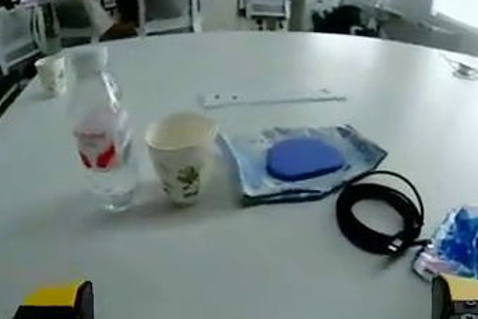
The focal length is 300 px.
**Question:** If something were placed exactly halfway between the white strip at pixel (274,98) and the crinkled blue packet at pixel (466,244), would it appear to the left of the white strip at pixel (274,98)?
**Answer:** no

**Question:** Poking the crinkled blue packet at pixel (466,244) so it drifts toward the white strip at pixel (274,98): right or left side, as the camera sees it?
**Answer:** right

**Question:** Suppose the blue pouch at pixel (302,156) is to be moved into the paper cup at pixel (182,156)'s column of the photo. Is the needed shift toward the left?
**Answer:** yes

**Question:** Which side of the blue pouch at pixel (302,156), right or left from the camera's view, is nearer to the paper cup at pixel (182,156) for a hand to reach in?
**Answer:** left

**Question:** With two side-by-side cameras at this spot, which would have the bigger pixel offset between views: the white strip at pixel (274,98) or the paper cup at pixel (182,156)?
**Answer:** the paper cup

